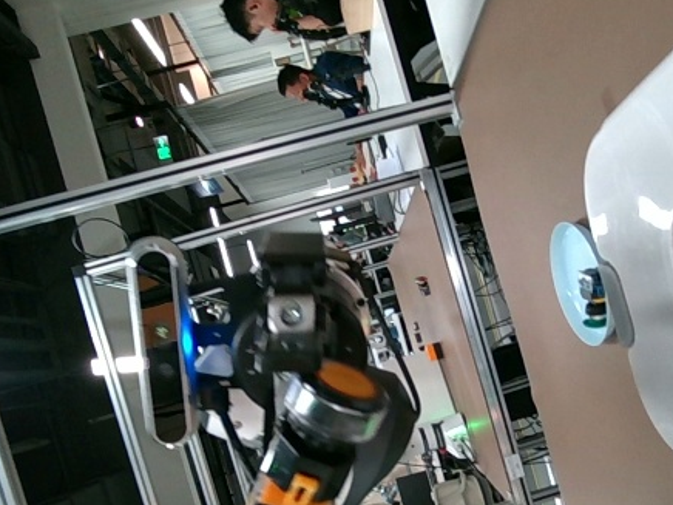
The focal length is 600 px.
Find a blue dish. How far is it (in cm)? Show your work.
Position in the image: (571, 243)
Edge pixels: (565, 223), (593, 345)
Apparent span = sqrt((593 - 565)^2 + (345 - 223)^2) = 125 px
Real span ≈ 18.7 cm
Distance = focal length * real span / apparent span = 600 * 18.7 / 125 = 89.8 cm
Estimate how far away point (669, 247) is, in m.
0.347
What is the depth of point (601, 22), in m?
0.646
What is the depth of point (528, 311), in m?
1.222
